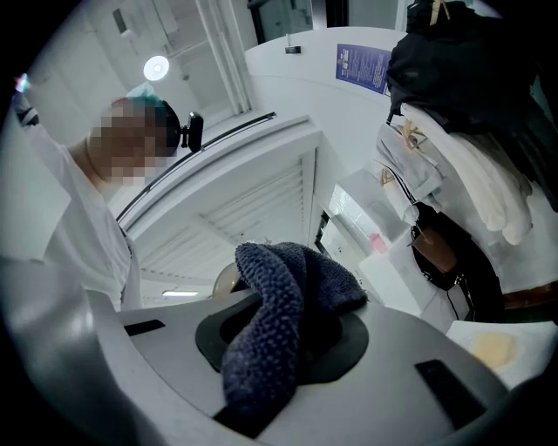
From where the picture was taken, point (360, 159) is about 1.1 m away.
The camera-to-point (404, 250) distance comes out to 0.7 m.
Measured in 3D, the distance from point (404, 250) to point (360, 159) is 0.9 m.
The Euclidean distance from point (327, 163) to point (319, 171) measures 0.3 m.
